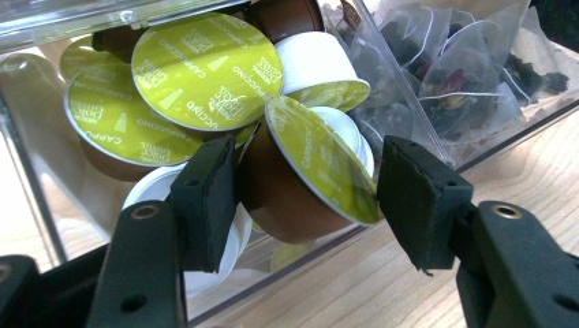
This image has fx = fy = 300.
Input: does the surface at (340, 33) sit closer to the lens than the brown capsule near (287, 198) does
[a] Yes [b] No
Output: b
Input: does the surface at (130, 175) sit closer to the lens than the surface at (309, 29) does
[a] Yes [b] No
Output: a
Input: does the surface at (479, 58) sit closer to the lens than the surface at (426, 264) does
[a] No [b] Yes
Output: a
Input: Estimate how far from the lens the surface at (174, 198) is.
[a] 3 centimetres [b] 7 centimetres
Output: b
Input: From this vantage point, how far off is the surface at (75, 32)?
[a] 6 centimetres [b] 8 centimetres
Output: b
